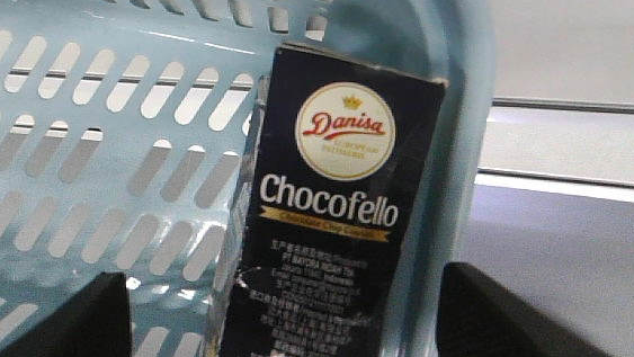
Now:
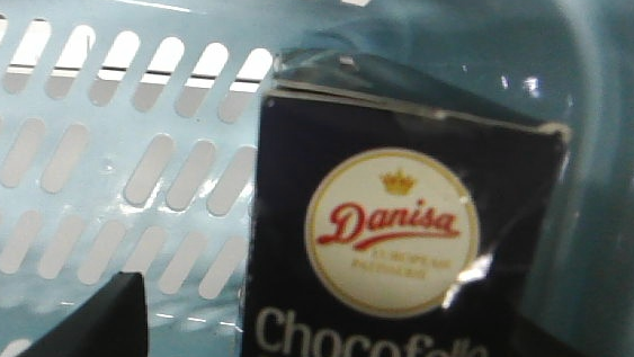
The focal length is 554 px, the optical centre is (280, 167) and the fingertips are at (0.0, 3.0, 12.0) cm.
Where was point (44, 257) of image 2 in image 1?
[54, 238]
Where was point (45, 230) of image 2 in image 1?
[58, 214]
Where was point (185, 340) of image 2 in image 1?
[168, 314]
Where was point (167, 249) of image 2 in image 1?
[158, 235]
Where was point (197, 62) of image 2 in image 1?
[194, 82]
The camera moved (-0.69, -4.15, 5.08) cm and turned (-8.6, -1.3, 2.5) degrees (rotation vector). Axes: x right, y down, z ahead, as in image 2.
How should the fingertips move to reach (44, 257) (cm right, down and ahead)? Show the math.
Match in image 1: (54, 238)
Lens distortion: small
Without the rotation = (54, 238) rotated by (8.6, 1.3, -2.5) degrees = (72, 164)
Shift in y = 164 - 257 = -93 px
Pixels from centre = 164 - 167 = -3 px
Depth = (focal length * move down - pixels from centre * move ahead) / shift = (554 * (-4.15) - (-3) * 5.08) / (-93) = (-2299.1 - (-15.24)) / (-93) = -2283.86 / (-93) = 24.6 cm
Right of the camera = (x - centre x) * depth / focal length = (44 - 280) * 24.6 / 554 = -10.5 cm
Down from the camera = (y - centre y) * depth / focal length = (257 - 167) * 24.6 / 554 = 4.0 cm
From the fingertips = (right, down, depth) - fingertips = (-10.5, 4.0, 24.6) - (0.0, 3.0, 12.0) = (-10.5, 1.0, 12.6) cm
Would closing now pinch that exact spot? no
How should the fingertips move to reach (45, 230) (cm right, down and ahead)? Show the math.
Match in image 1: (58, 214)
Lens distortion: small
Without the rotation = (58, 214) rotated by (8.6, 1.3, -2.5) degrees = (73, 140)
Shift in y = 140 - 230 = -90 px
Pixels from centre = 140 - 167 = -27 px
Depth = (focal length * move down - pixels from centre * move ahead) / shift = (554 * (-4.15) - (-27) * 5.08) / (-90) = (-2299.1 - (-137.16)) / (-90) = -2161.94 / (-90) = 24.0 cm
Right of the camera = (x - centre x) * depth / focal length = (45 - 280) * 24.0 / 554 = -10.2 cm
Down from the camera = (y - centre y) * depth / focal length = (230 - 167) * 24.0 / 554 = 2.7 cm
From the fingertips = (right, down, depth) - fingertips = (-10.2, 2.7, 24.0) - (0.0, 3.0, 12.0) = (-10.2, -0.3, 12.0) cm
Would closing now pinch that exact spot? no
